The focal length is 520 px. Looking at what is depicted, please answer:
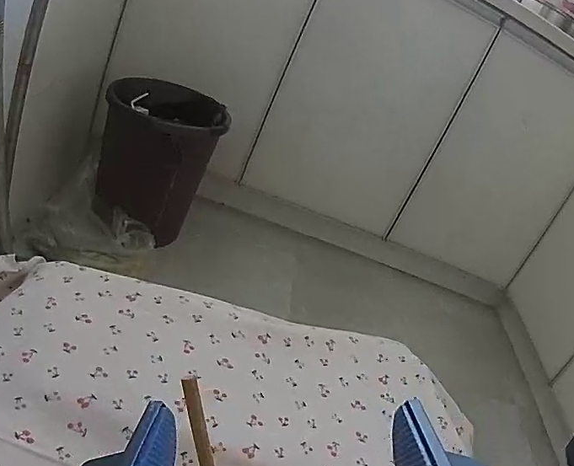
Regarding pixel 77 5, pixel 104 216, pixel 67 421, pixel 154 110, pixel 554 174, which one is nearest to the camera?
pixel 67 421

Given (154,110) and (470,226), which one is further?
(470,226)

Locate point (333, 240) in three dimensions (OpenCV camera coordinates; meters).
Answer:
(0.121, 0.019, 1.357)

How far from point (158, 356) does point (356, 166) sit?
85.9cm

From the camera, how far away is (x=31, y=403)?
0.387m

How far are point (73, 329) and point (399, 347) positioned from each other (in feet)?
1.304

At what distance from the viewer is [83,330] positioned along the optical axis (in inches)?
18.77

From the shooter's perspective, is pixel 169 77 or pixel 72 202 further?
pixel 169 77

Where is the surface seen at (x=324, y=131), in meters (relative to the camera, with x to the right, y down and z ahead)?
(0.086, -0.237, 1.199)

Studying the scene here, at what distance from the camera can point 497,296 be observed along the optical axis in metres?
1.414

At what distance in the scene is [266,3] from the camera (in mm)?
1055

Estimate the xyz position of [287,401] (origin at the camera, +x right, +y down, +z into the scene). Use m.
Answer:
(0.001, 0.168, 0.500)

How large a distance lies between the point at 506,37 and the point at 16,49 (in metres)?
0.994

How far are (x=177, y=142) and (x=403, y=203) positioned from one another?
613 mm

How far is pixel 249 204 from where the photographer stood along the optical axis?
51.50 inches

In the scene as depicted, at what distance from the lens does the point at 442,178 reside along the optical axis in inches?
48.91

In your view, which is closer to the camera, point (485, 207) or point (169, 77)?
point (169, 77)

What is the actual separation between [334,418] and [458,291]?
101.9 centimetres

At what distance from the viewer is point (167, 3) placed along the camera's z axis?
1058 mm

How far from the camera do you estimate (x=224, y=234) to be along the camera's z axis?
1242 millimetres

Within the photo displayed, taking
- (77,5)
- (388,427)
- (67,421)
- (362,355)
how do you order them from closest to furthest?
(67,421) → (388,427) → (362,355) → (77,5)

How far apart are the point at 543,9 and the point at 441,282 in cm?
81.9

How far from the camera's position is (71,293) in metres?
0.516
